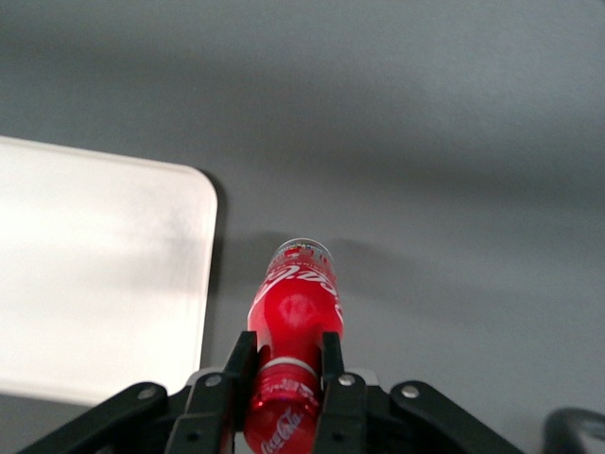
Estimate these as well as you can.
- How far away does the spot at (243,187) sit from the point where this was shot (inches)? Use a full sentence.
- The estimated depth of the spot at (243,187) from the camera is 13.9in.
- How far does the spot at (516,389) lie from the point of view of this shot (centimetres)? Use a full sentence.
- The camera is separated from the spot at (516,389) by 39.3cm.
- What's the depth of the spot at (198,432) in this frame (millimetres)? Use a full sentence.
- The distance from the camera to the spot at (198,432) is 79mm.
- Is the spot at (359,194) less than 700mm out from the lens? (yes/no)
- Yes.
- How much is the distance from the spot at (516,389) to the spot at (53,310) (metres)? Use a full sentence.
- A straight line from the spot at (516,389) to the spot at (53,310) would be 0.501m long.
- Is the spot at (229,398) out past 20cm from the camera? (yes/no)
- No.
